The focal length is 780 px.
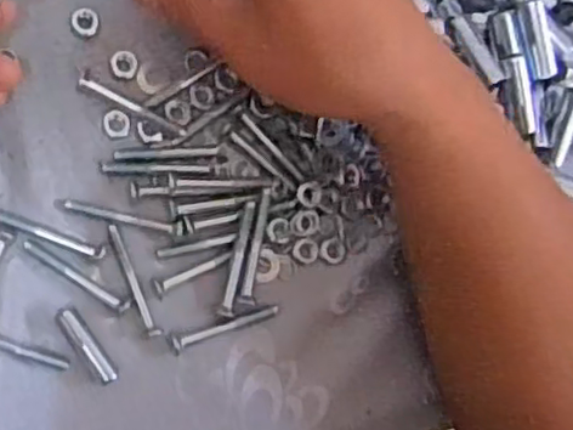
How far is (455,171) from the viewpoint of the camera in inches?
13.00

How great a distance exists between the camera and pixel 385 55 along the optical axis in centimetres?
31.6

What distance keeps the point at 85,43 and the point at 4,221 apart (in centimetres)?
9.4

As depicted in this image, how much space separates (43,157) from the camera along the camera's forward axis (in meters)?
0.355

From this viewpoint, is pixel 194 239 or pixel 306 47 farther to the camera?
pixel 194 239

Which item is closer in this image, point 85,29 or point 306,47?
point 306,47

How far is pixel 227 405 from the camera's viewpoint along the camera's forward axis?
1.212ft

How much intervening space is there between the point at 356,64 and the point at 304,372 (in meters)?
0.151

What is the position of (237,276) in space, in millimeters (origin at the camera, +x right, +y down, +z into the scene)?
(-24, 29, 370)

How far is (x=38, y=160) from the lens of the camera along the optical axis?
354 mm

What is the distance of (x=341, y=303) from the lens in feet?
1.282

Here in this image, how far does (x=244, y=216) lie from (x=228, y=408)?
0.093 metres

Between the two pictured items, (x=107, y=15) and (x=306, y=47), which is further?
(x=107, y=15)

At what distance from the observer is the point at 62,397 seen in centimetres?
34.7

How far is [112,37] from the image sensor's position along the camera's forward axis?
371 mm

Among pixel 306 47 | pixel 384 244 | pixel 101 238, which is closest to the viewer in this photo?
pixel 306 47

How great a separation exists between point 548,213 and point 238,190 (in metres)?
0.135

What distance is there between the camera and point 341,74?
1.050 feet

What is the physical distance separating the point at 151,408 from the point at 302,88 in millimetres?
163

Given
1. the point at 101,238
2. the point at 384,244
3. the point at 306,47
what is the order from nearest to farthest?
the point at 306,47 → the point at 101,238 → the point at 384,244

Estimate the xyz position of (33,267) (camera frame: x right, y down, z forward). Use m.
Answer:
(-0.117, 0.024, 0.346)

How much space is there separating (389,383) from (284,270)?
0.259 feet

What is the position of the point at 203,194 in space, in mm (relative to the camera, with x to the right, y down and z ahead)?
(-41, -9, 374)
